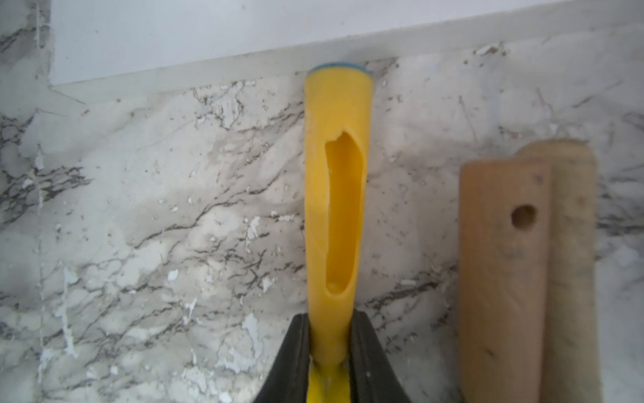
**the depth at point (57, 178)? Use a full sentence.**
Point (57, 178) has a depth from the camera of 12.8 cm.

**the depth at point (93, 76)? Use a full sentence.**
Point (93, 76) has a depth from the camera of 11.1 cm.

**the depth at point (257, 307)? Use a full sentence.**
Point (257, 307) has a depth from the camera of 10.7 cm.

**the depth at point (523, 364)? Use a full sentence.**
Point (523, 364) has a depth from the camera of 6.7 cm.

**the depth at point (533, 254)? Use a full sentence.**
Point (533, 254) has a depth from the camera of 6.3 cm.

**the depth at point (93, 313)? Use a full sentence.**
Point (93, 313) has a depth from the camera of 11.9 cm.

